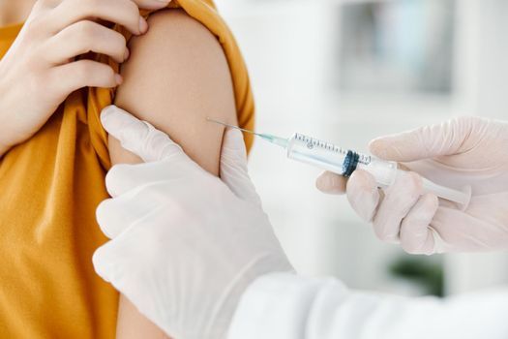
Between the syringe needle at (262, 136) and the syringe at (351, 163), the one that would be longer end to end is the syringe.
